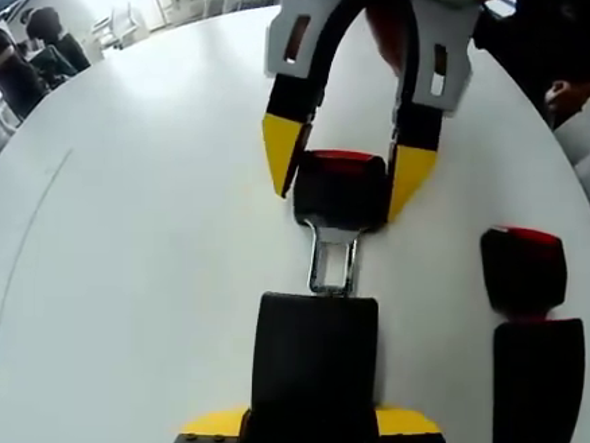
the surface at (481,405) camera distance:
3.9 inches
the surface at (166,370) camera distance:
5.0 inches
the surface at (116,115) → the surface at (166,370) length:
11.9 inches
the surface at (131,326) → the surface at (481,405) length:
8.0 inches
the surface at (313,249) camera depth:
5.7 inches
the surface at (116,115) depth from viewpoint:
11.1 inches
